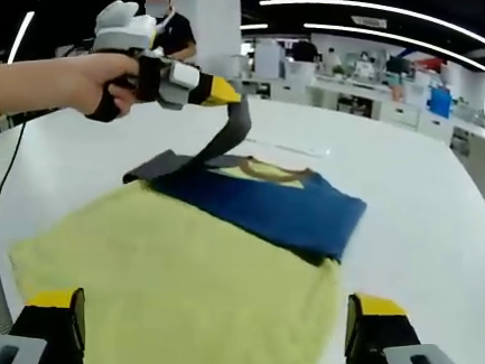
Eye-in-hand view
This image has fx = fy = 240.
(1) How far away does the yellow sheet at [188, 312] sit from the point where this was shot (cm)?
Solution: Estimated at 17.9 centimetres.
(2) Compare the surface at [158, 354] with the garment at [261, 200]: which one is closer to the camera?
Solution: It's the surface at [158, 354].
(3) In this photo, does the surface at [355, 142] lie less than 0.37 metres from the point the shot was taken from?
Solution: no
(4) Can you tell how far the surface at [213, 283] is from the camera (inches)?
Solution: I'd estimate 8.2 inches.
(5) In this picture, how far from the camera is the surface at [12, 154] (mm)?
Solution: Around 556 millimetres.
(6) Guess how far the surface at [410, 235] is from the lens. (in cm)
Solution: It's about 25.7 centimetres away.
